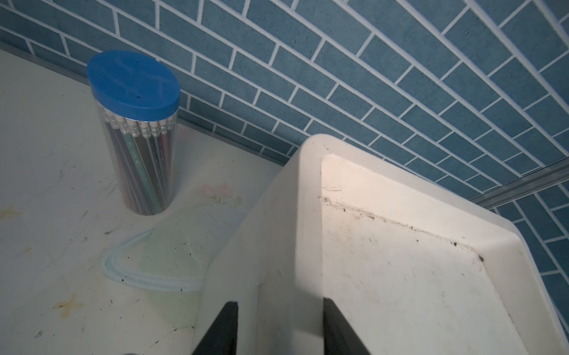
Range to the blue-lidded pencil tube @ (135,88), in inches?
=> 6.8 in
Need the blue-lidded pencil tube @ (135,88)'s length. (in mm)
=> 198 mm
